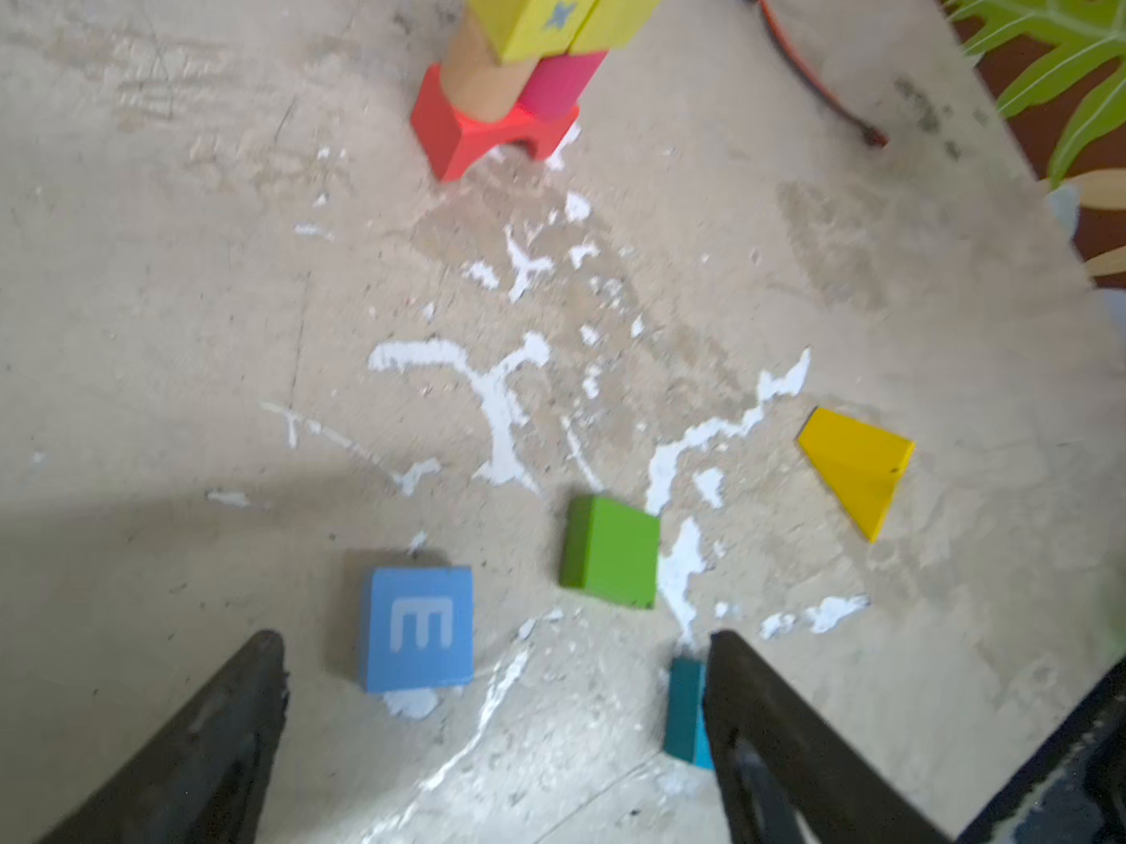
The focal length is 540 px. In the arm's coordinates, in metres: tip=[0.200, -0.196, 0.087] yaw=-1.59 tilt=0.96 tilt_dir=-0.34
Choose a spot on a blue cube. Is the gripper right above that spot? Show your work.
Blue cube: pixel (416, 610)
Where the gripper would land: (397, 653)
Offset right in the picture ≈ 0.005 m
Offset up in the picture ≈ 0.010 m
Picture right, in the arm's axes = (cos(yaw), sin(yaw)) = (cos(-1.59), sin(-1.59)) = (-0.019, -1.000)
Picture up, in the arm's axes = (-sin(yaw), cos(yaw)) = (1.000, -0.019)
Move = offset right * picture right + offset up * picture up = 0.005 * (-0.019, -1.000) + 0.010 * (1.000, -0.019) = (0.010, -0.005) m
Goal = tip + move = (0.200, -0.196) + (0.010, -0.005) = (0.210, -0.201) m
Length of the move = sqrt(0.010^2 + (-0.005)^2) = 0.011 m
Lined up (within 0.02 m)? 0.011 < 0.02, so yes
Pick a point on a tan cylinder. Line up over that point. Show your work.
Tan cylinder: pixel (480, 83)
Where the gripper would land: (397, 653)
Offset right in the picture ≈ 0.008 m
Offset up in the picture ≈ 0.165 m
Picture right, in the arm's axes = (cos(yaw), sin(yaw)) = (cos(-1.59), sin(-1.59)) = (-0.019, -1.000)
Picture up, in the arm's axes = (-sin(yaw), cos(yaw)) = (1.000, -0.019)
Move = offset right * picture right + offset up * picture up = 0.008 * (-0.019, -1.000) + 0.165 * (1.000, -0.019) = (0.165, -0.011) m
Goal = tip + move = (0.200, -0.196) + (0.165, -0.011) = (0.365, -0.207) m
Length of the move = sqrt(0.165^2 + (-0.011)^2) = 0.165 m
Lined up to begin with (within 0.02 m)? 0.165 >= 0.02, so no
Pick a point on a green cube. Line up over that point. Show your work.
Green cube: pixel (613, 534)
Where the gripper would land: (397, 653)
Offset right in the picture ≈ 0.072 m
Offset up in the picture ≈ 0.032 m
Picture right, in the arm's axes = (cos(yaw), sin(yaw)) = (cos(-1.59), sin(-1.59)) = (-0.019, -1.000)
Picture up, in the arm's axes = (-sin(yaw), cos(yaw)) = (1.000, -0.019)
Move = offset right * picture right + offset up * picture up = 0.072 * (-0.019, -1.000) + 0.032 * (1.000, -0.019) = (0.031, -0.073) m
Goal = tip + move = (0.200, -0.196) + (0.031, -0.073) = (0.231, -0.269) m
Length of the move = sqrt(0.031^2 + (-0.073)^2) = 0.079 m
Lined up to begin with (within 0.02 m)? 0.079 >= 0.02, so no
